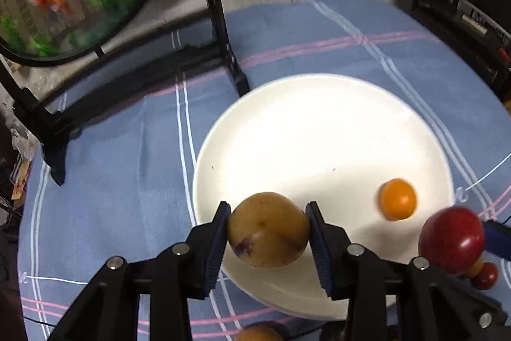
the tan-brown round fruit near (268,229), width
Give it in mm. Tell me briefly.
Something like 39 mm.

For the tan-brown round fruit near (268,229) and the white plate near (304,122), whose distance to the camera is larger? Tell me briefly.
The white plate.

